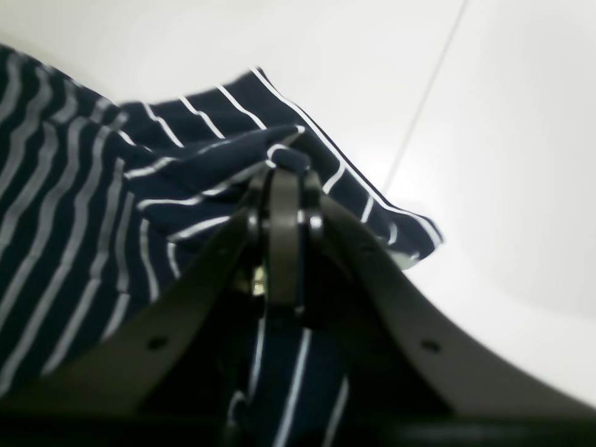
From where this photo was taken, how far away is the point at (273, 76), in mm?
about 269 millimeters
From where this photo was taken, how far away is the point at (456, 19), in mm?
about 265 millimeters
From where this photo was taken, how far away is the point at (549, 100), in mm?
about 247 millimeters
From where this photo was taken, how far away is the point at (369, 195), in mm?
about 237 millimeters
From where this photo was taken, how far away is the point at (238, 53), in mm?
about 277 millimeters
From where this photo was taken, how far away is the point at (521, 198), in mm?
about 235 millimeters
